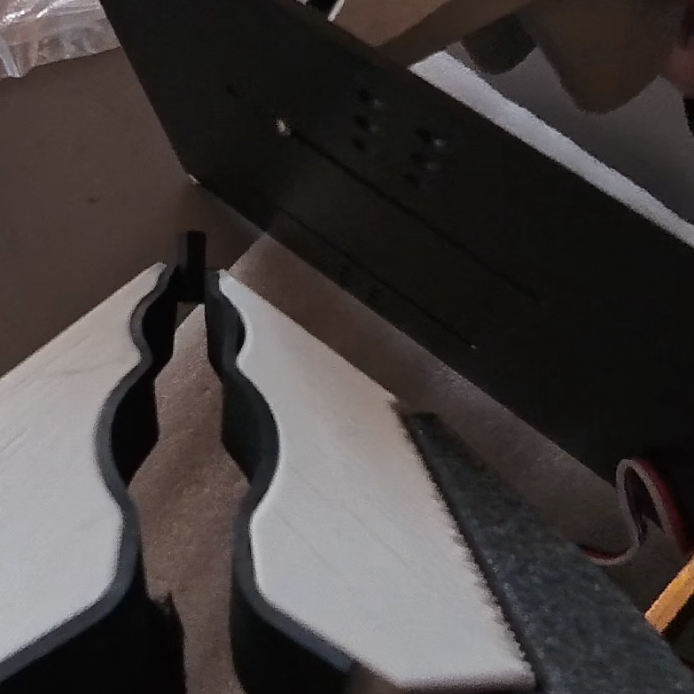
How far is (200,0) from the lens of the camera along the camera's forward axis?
0.347ft

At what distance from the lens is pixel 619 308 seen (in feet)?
0.39

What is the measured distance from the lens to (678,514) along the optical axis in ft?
0.53

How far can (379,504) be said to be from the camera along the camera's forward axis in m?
0.09

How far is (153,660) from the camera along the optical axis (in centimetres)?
18.1

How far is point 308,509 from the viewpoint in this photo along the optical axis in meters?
0.08

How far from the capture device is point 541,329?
0.14m

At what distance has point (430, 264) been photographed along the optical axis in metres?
0.15

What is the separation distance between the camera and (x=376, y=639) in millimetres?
69
